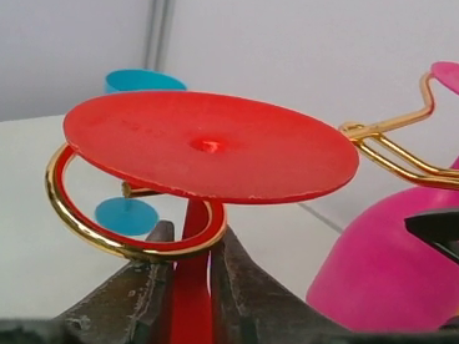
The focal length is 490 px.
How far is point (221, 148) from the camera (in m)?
0.111
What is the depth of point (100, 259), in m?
0.495
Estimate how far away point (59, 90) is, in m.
0.821
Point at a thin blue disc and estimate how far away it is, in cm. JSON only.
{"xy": [124, 216], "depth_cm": 56.4}
